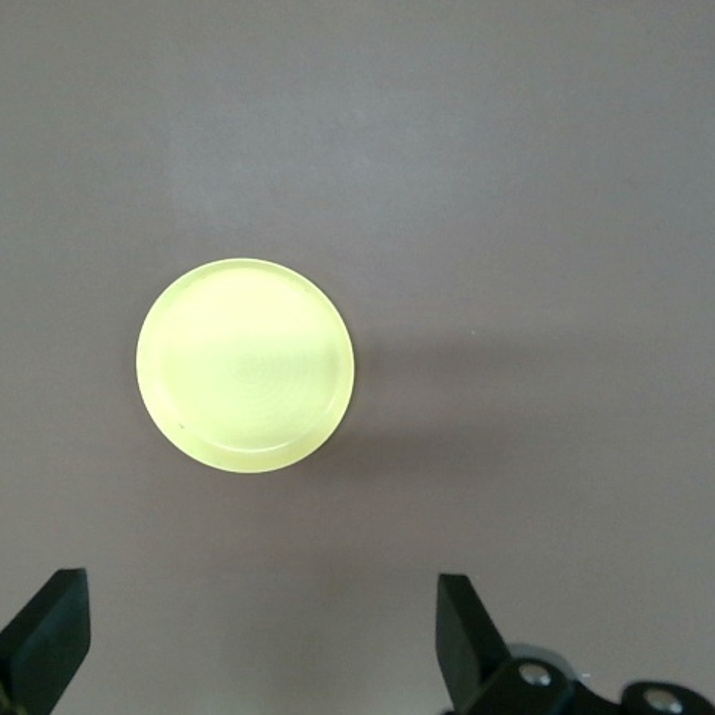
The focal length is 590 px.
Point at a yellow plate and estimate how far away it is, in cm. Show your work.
Location: (244, 348)
Edges: (137, 365), (352, 365)
Span in the image = 352 − 137 = 215 px
Physical span ≈ 18.6 cm
Distance from the camera = focal length × physical span / span in the image = 590 × 18.6 / 215 = 51.0 cm
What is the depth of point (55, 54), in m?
0.476
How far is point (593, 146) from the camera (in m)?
0.463
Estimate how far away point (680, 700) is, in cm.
9.3
